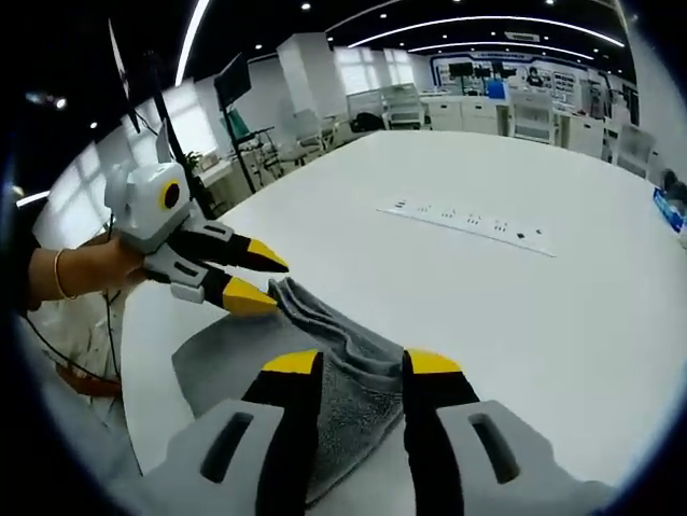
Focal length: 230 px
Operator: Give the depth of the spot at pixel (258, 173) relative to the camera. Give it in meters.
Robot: 2.167 m
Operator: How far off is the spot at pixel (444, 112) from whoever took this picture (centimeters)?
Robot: 194.6 cm
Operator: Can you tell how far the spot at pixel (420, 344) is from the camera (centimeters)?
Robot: 18.1 cm
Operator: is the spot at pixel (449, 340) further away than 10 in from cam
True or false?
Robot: false
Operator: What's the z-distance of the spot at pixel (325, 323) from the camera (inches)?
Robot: 8.0 in
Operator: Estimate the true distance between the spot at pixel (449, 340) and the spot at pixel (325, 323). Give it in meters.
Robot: 0.112 m
